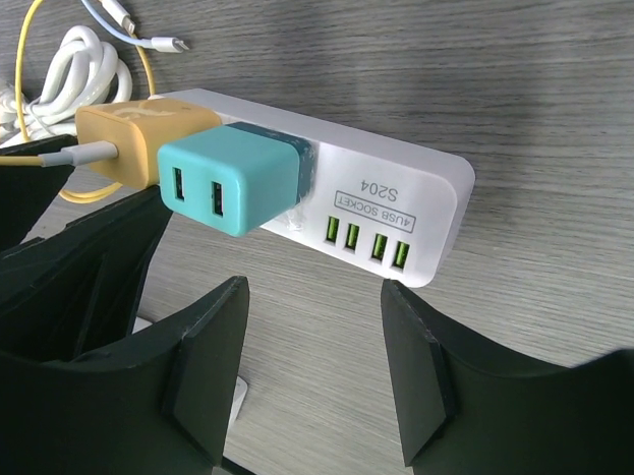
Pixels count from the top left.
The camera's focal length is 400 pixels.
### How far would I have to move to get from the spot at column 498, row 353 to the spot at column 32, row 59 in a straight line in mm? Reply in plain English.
A string stretched from the spot at column 498, row 353 to the spot at column 32, row 59 would measure 346 millimetres.

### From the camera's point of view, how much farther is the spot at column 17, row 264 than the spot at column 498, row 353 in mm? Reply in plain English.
The additional distance from the camera to the spot at column 17, row 264, beyond the spot at column 498, row 353, is 36 millimetres.

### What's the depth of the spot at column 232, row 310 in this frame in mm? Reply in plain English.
Seen from the camera, the spot at column 232, row 310 lies at a depth of 123 millimetres.

